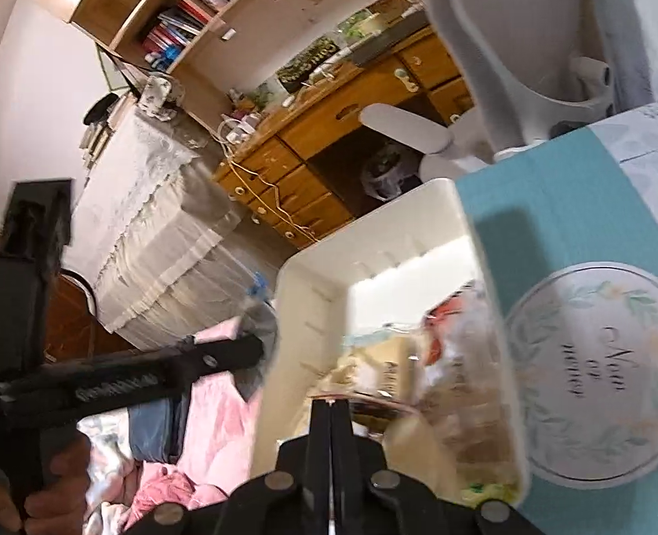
Is the point at [366, 23] less than 800 millimeters from the camera? Reply YES or NO.
=> NO
Do you think the point at [575, 237] or the point at [29, 299] is closer to the camera?
=> point at [29, 299]
Does the point at [324, 346] appear deeper in the image than the point at [207, 244]? Reply YES or NO.
=> NO
How far back from the lens is the point at [614, 167] (mm)? Number only.
=> 300
Depth to the point at [137, 330], please. In mm, please. Number only.
=> 2057
Judging from the image, how far is the point at [207, 244] from the point at [324, 346] (mm)? Number only.
=> 1141
